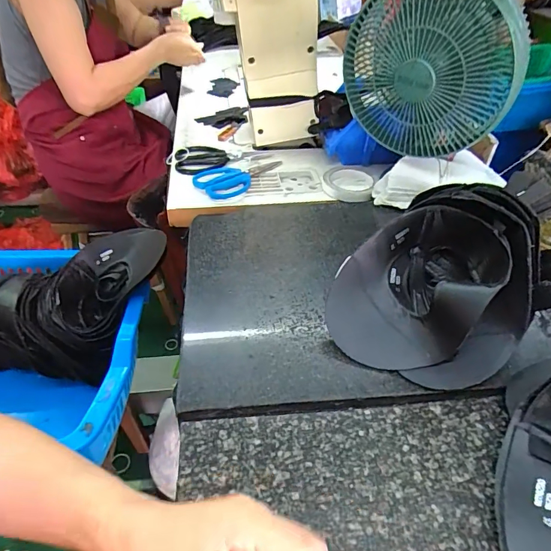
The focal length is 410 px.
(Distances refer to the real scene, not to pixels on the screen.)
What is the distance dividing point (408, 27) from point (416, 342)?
1.351 feet

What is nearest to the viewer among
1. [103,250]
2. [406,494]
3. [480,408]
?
[406,494]

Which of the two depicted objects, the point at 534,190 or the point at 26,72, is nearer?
the point at 534,190

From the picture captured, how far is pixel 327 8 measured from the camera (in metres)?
1.579

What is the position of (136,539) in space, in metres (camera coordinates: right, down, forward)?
(-0.073, 0.138, 0.206)

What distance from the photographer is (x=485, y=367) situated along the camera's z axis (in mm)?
413

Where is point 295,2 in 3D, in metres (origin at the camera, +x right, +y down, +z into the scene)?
(0.031, -0.436, 0.673)

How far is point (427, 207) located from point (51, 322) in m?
0.606

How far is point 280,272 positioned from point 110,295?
0.331 meters

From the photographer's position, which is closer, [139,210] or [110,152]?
[139,210]

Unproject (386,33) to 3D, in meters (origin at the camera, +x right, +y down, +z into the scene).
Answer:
(0.168, -0.367, 0.640)

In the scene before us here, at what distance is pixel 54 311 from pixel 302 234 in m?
0.434

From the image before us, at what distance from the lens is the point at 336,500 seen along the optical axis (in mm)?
330

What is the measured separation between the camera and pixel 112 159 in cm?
104.4

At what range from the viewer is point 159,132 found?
127.4 cm

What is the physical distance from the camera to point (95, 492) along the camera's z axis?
0.239 metres

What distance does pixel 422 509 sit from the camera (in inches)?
12.89

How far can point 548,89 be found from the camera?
1.606 meters

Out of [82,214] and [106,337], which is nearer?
[106,337]

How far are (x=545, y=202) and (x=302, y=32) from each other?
47.0 centimetres

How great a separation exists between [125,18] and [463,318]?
4.461 ft

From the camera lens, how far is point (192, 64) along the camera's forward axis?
3.608 feet

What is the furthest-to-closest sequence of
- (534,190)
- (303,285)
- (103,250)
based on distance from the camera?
(103,250) > (534,190) > (303,285)
